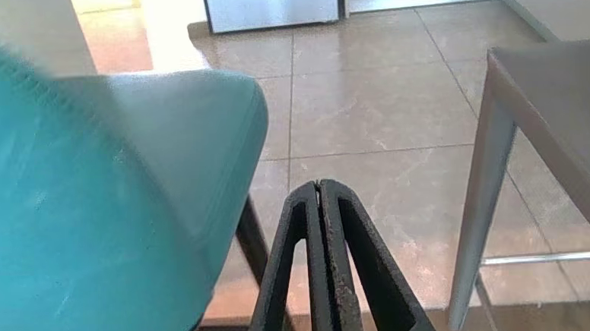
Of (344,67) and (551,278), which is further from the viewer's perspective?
(344,67)

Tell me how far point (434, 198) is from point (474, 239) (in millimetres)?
480

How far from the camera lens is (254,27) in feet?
7.938

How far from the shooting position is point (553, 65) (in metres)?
0.593

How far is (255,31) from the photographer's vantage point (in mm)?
2431

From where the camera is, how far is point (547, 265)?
42.30 inches

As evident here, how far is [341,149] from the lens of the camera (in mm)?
1527

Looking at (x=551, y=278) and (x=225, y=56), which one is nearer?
(x=551, y=278)

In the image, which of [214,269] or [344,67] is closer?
[214,269]

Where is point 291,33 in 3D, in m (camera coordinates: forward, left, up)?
(2.365, 0.021, 0.613)

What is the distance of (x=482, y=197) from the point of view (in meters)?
0.778

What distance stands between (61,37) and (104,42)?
141.6 centimetres

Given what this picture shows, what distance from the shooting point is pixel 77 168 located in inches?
8.36

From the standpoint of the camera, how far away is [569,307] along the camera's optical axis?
974 millimetres

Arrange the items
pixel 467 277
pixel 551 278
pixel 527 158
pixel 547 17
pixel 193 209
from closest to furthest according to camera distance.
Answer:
pixel 193 209
pixel 467 277
pixel 551 278
pixel 527 158
pixel 547 17

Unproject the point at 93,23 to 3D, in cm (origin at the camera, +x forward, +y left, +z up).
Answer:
(277.1, 112.2, 78.3)

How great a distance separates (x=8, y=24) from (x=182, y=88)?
2.240 feet

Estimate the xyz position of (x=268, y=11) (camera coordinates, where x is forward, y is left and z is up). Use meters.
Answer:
(2.375, 0.128, 0.714)

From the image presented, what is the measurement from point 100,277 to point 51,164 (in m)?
0.078

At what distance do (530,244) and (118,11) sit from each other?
8.483 feet

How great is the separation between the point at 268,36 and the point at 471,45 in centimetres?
90.0

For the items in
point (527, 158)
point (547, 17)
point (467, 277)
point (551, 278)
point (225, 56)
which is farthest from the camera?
point (225, 56)

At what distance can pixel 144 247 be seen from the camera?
0.266 m
